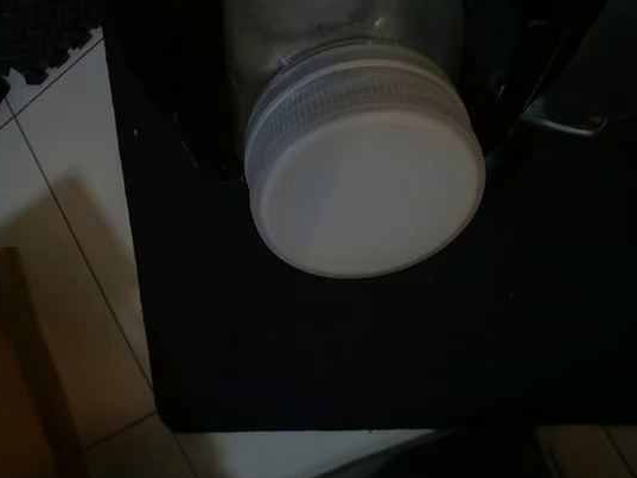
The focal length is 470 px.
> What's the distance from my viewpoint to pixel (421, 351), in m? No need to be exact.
Estimated at 0.67 m.
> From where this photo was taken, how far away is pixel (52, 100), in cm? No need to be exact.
That's 82 cm.
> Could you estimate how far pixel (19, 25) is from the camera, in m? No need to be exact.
Approximately 0.74 m.
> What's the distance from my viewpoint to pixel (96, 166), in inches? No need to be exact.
It's about 32 in away.
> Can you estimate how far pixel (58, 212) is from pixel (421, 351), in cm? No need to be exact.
About 67 cm.
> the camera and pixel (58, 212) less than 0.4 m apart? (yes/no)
no
